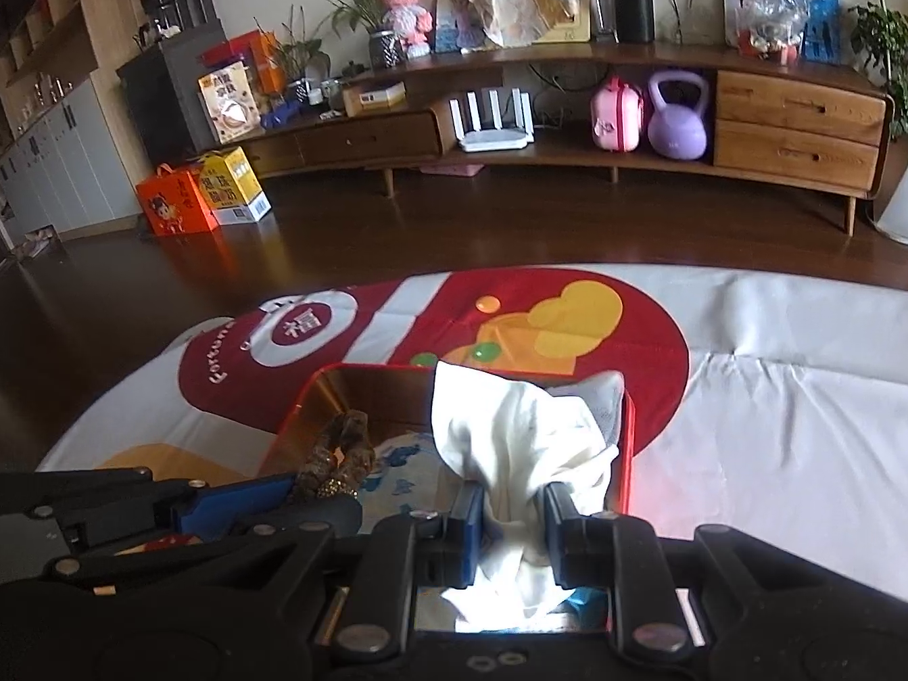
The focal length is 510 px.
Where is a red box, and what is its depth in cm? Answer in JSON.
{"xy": [173, 202], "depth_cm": 180.2}
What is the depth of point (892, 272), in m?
1.132
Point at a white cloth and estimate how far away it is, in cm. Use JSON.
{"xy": [511, 437], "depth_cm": 14.9}
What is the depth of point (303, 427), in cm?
27.1
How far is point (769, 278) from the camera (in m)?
0.387
